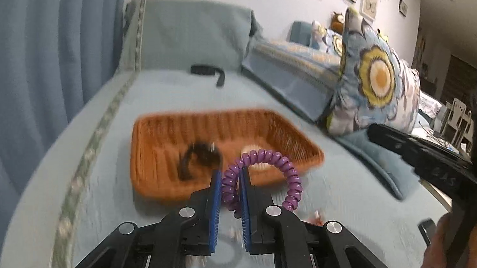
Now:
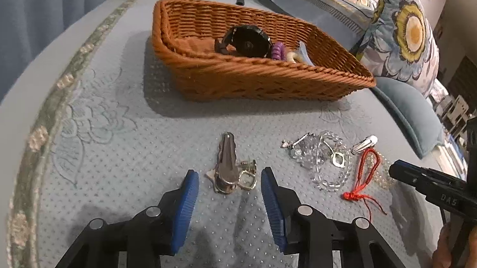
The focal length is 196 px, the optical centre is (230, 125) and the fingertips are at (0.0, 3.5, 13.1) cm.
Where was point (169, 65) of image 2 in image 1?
[140, 192]
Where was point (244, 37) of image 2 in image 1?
[199, 152]
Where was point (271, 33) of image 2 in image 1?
[234, 131]
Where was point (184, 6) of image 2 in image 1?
[157, 122]
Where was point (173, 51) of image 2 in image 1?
[141, 182]
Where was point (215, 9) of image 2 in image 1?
[183, 121]
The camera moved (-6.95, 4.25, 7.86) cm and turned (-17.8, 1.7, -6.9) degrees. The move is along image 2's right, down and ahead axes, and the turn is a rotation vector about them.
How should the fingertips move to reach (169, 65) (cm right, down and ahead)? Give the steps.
Same point in image 1: (140, 192)
Lens distortion: too large to triangulate
Depth by eye ≈ 12.4 cm
Right of the camera ≈ -4.1 cm
Down from the camera ≈ -4.1 cm
From the fingertips = (right, down, depth) - fingertips = (-4.1, -4.1, 12.4) - (0.0, 3.5, 13.1) = (-4.1, -7.6, -0.7) cm
Would closing now pinch that exact spot? no
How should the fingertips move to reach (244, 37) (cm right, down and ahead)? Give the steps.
Same point in image 1: (199, 152)
Lens distortion: small
With the camera's turn undone = (199, 152) rotated by (17.8, -1.7, 6.9) degrees = (193, 86)
Disparity in x = 193 - 244 = -51 px
Pixels from centre = 193 - 230 = -37 px
Depth = (focal length × move right - pixels from centre × move ahead) / disparity = (196 × (-6.95) - (-37) × 7.86) / (-51) = (-1362.2 - (-290.82)) / (-51) = -1071.38 / (-51) = 21.0 cm
Right of the camera ≈ 1.6 cm
Down from the camera ≈ -10.1 cm
From the fingertips = (right, down, depth) - fingertips = (1.6, -10.1, 21.0) - (0.0, 3.5, 13.1) = (1.6, -13.6, 7.9) cm
Would closing now pinch that exact spot? no
